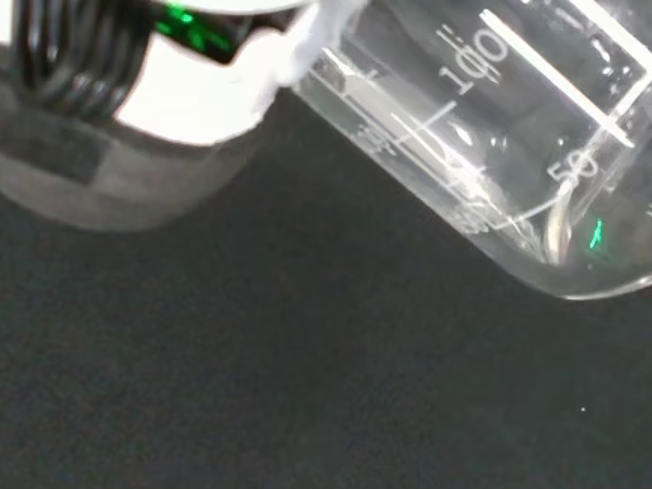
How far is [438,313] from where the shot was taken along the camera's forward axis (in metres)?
0.27

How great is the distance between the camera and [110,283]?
0.833ft

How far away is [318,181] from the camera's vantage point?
264 mm

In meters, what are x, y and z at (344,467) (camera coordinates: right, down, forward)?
(0.005, 0.063, 0.261)

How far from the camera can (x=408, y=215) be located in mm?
268

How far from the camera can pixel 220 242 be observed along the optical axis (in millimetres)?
259

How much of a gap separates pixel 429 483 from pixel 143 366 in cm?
8.8

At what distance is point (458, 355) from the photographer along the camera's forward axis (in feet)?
0.88

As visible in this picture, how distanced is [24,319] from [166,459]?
0.05 m

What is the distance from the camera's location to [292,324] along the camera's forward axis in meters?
0.26

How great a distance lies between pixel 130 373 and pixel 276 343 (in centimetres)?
4.1

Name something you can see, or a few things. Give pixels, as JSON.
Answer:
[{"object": "tilted beaker", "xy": [569, 116]}]

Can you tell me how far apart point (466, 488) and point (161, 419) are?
89mm

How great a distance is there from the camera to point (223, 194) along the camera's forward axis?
10.23 inches

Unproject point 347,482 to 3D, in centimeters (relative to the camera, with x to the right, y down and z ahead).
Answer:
(0.6, 6.8, 26.0)
